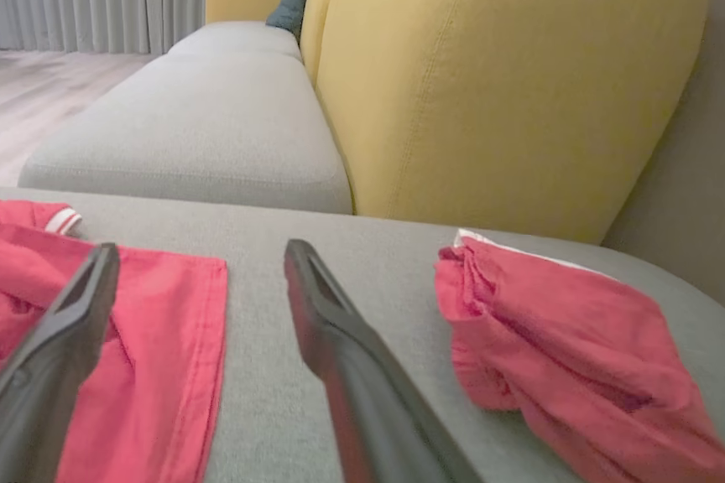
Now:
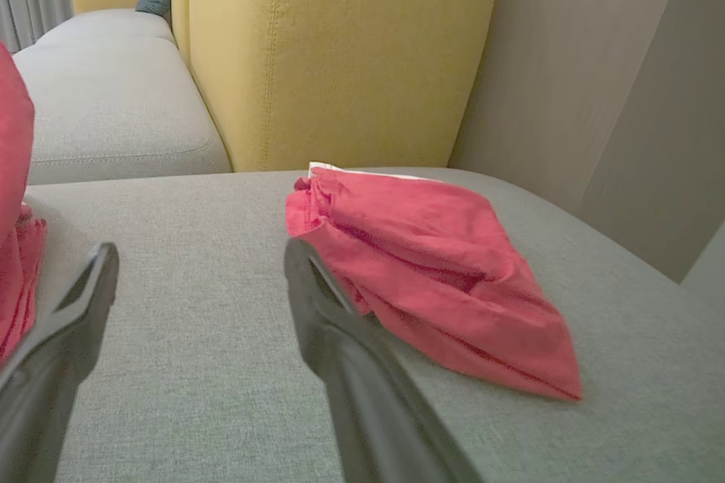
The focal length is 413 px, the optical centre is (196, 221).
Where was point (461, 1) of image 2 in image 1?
[651, 69]
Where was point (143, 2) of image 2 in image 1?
[274, 17]
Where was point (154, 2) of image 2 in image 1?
[286, 18]
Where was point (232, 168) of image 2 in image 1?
[355, 206]
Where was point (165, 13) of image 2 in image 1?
[295, 29]
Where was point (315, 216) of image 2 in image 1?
[470, 299]
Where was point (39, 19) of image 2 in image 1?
[171, 23]
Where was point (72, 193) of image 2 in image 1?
[208, 216]
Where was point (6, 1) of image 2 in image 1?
[143, 4]
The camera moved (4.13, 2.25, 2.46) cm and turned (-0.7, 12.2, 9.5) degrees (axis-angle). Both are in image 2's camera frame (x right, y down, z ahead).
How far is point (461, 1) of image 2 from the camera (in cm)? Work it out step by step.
Match in image 1: (651, 69)
Lens distortion: too large to triangulate
Estimated depth ≈ 47.9 cm
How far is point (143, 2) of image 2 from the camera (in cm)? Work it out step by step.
Match in image 1: (274, 17)
Lens distortion: small
Corrected for the turn = (274, 17) rotated by (0.7, -12.2, -9.5) degrees = (151, 10)
Shift in x = 151 - 143 = 8 px, too small to triangulate
Estimated depth ≈ 224.5 cm
